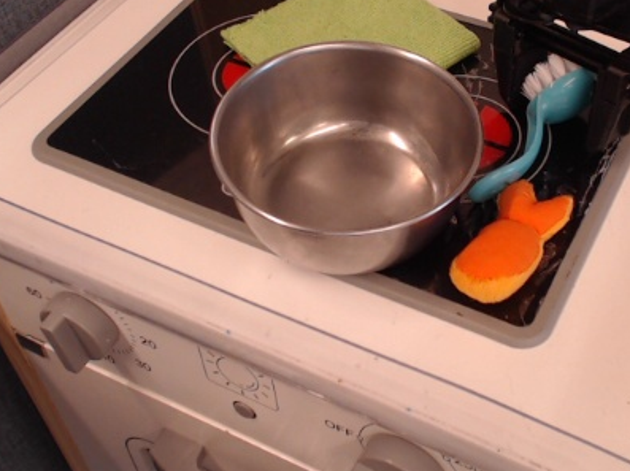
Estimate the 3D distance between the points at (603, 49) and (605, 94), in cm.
2.4
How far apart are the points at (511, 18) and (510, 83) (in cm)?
3.6
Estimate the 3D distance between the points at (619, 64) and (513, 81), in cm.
6.9
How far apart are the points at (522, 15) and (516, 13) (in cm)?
0.6
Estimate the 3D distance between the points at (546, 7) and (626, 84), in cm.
5.3
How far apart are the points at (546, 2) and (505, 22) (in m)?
0.028
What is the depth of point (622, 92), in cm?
43.7
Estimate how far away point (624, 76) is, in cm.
43.2
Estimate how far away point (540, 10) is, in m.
0.483
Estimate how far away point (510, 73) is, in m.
0.485
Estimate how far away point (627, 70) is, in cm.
43.4
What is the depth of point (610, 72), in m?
0.437
